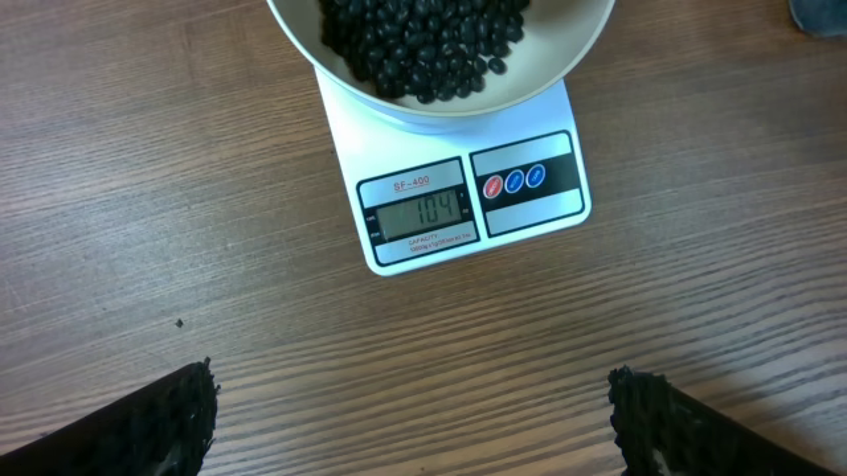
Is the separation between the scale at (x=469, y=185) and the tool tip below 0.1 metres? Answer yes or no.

no

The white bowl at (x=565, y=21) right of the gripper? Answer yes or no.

yes

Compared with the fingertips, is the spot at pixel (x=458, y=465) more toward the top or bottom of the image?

bottom

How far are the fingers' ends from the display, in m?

roughly 0.184 metres

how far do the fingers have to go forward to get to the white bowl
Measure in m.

roughly 0.179 metres

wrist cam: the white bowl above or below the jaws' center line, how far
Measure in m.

0.076 metres up

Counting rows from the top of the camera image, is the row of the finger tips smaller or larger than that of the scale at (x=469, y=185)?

larger

